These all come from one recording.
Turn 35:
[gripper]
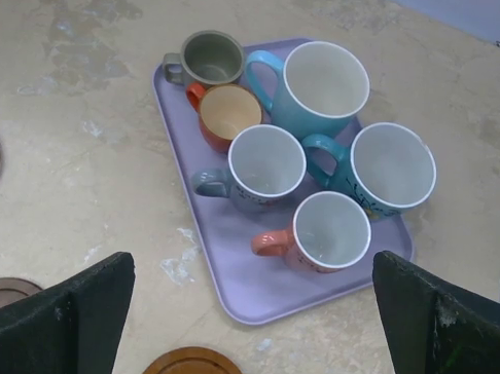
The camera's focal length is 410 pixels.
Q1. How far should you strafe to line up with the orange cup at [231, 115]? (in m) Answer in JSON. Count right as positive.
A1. {"right_m": -0.023}

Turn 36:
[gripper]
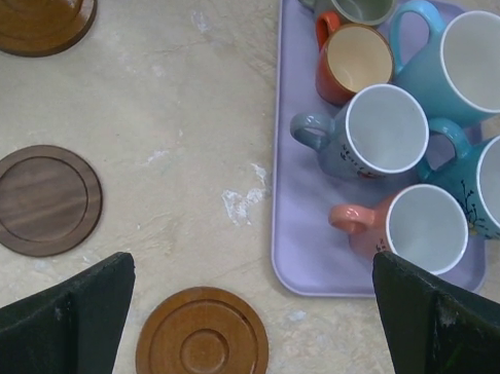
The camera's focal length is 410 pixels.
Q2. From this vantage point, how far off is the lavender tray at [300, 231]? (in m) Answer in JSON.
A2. {"value_m": 0.368}

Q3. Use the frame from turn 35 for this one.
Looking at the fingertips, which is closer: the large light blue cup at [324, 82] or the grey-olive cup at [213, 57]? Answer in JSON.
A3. {"value": "large light blue cup"}

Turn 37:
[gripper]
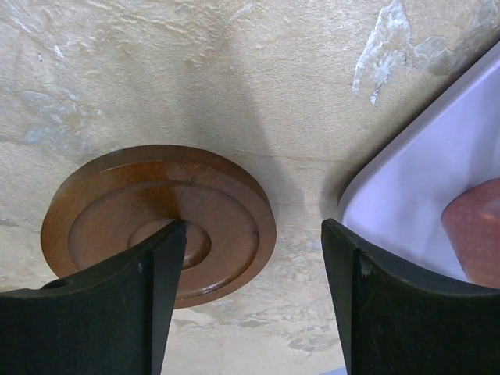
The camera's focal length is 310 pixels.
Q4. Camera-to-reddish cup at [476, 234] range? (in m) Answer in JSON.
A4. {"value_m": 0.160}

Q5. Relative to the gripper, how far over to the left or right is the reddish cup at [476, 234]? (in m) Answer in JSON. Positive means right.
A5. {"right_m": 0.118}

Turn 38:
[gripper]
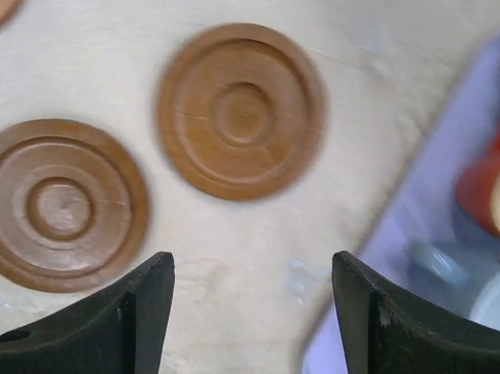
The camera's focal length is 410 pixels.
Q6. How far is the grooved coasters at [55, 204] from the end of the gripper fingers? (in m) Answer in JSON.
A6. {"value_m": 0.162}

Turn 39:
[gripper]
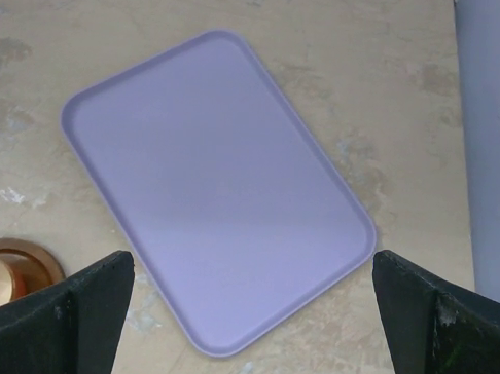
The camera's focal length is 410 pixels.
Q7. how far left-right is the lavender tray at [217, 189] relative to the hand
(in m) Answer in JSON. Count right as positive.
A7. {"right_m": -0.038}

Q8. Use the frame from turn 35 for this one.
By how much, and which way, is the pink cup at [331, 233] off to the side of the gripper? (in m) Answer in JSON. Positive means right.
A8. {"right_m": 0.075}

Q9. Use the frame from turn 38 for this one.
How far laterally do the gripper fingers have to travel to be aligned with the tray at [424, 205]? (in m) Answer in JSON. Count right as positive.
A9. {"right_m": 0.127}

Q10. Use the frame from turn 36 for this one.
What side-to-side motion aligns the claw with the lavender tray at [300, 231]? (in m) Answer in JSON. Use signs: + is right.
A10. {"right_m": 0.042}

